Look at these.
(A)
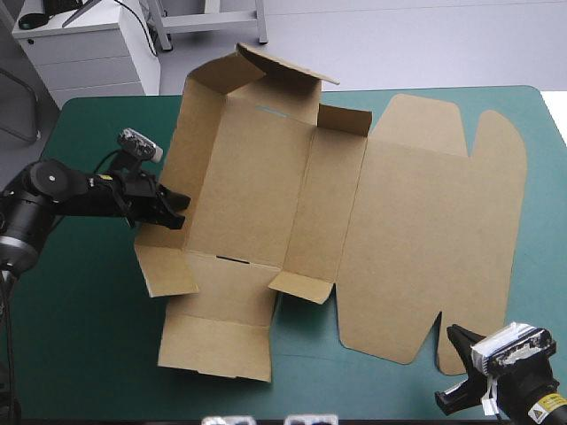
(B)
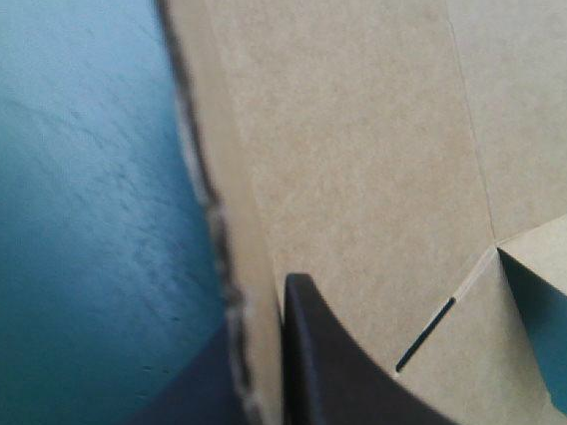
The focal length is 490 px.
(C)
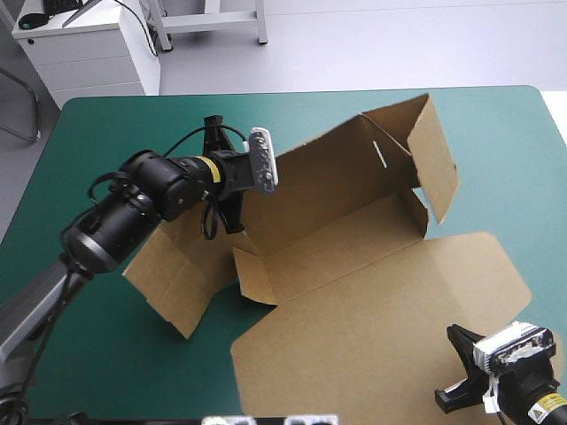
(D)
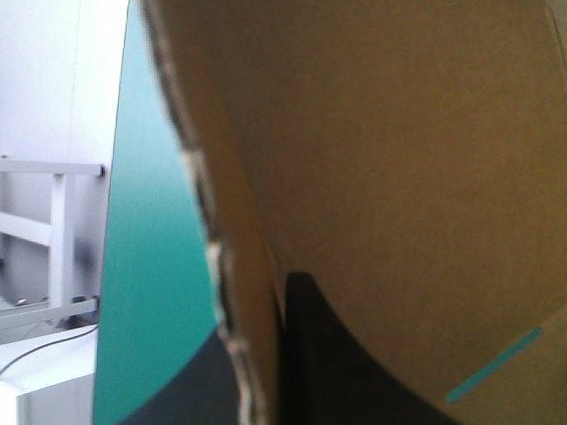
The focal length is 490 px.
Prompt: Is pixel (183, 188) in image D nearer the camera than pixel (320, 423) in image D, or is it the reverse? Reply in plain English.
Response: Of pixel (183, 188) in image D and pixel (320, 423) in image D, the one in front from the camera's view is pixel (320, 423) in image D.

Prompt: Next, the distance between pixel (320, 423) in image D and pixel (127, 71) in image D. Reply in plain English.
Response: The estimated distance from pixel (127, 71) in image D to pixel (320, 423) in image D is 54.7 cm.

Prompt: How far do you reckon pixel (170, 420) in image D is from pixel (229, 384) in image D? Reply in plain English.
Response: The distance separating pixel (170, 420) in image D and pixel (229, 384) in image D is roughly 1.2 cm.

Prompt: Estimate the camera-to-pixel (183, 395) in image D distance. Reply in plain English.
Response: The camera is separated from pixel (183, 395) in image D by 7.1 cm.

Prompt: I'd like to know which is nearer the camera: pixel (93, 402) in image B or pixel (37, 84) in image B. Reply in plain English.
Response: Weighing pixel (93, 402) in image B against pixel (37, 84) in image B for camera distance, the nearer is pixel (93, 402) in image B.

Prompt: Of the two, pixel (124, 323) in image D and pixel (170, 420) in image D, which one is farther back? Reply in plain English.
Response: Depth comparison of pixel (124, 323) in image D and pixel (170, 420) in image D: the farther is pixel (124, 323) in image D.

